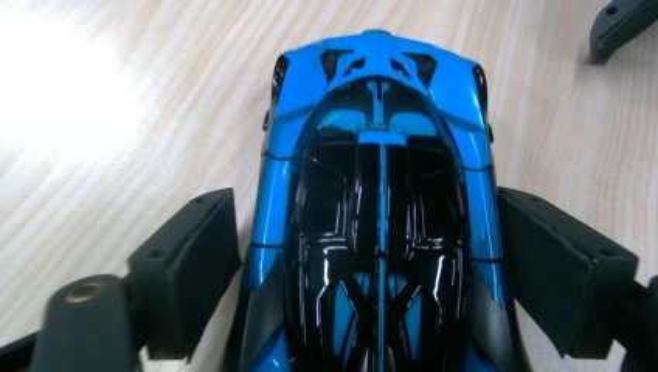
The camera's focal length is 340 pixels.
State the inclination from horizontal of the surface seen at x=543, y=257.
Approx. 88°.
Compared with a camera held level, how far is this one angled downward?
Approx. 64°.
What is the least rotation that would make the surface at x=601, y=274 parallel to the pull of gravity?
Approx. 49°.
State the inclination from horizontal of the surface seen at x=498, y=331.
Approx. 8°.
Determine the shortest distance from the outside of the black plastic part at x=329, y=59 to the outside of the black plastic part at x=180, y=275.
Approx. 1.7in.
